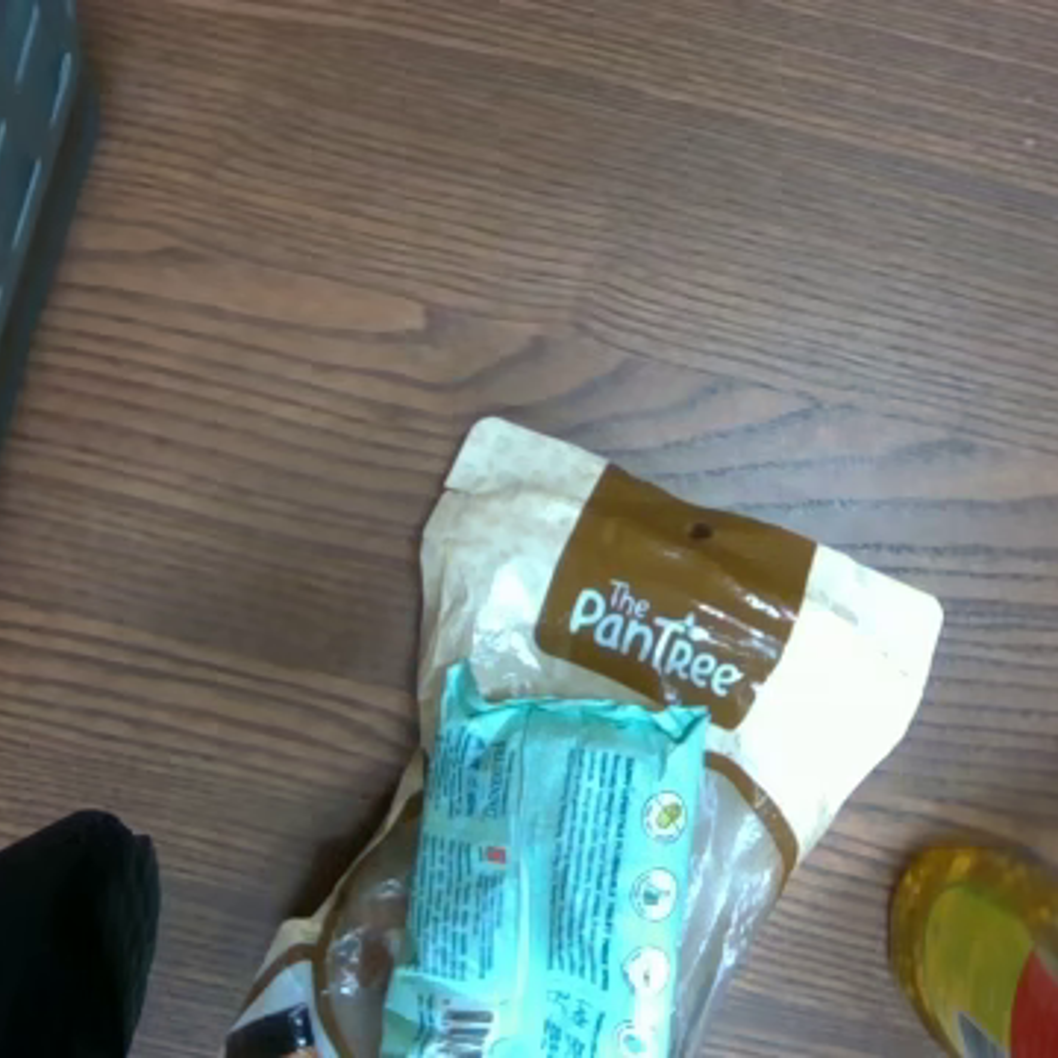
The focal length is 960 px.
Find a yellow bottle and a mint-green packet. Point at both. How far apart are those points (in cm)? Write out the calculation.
Yellow bottle: pixel (983, 900), depth ≈ 26.8 cm
Mint-green packet: pixel (539, 968), depth ≈ 24.9 cm
Gap in the image plane ≈ 12.5 cm
Depth gap = 26.8 - 24.9 = 1.9 cm
Total distance = √(gap in the image plane² + depth gap²) = √(12.5² + 1.9²) = 12.6 cm
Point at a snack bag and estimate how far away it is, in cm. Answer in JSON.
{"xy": [642, 601], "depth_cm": 27.0}
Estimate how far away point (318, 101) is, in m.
0.312
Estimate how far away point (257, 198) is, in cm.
30.8
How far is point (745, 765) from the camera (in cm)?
27.2
